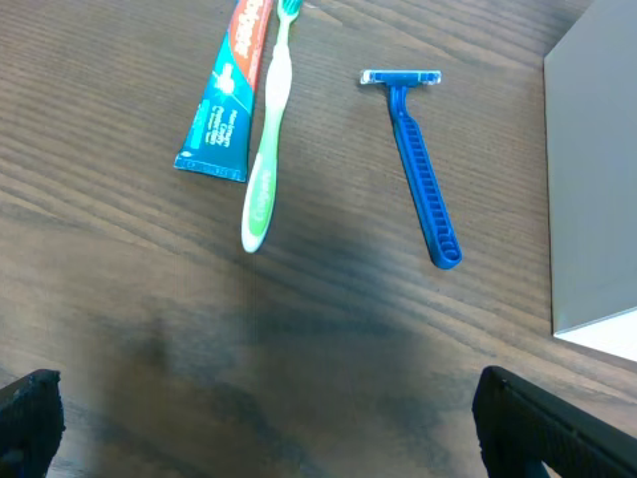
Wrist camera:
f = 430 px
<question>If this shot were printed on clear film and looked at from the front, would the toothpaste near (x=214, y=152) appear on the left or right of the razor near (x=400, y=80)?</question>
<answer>left</answer>
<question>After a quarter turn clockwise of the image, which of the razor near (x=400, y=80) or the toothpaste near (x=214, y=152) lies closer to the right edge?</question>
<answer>the razor</answer>
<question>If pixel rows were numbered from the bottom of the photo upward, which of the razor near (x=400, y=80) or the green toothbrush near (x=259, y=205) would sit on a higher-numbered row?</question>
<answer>the razor</answer>
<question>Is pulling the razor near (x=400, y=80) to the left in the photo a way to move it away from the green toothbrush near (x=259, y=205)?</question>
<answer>no</answer>
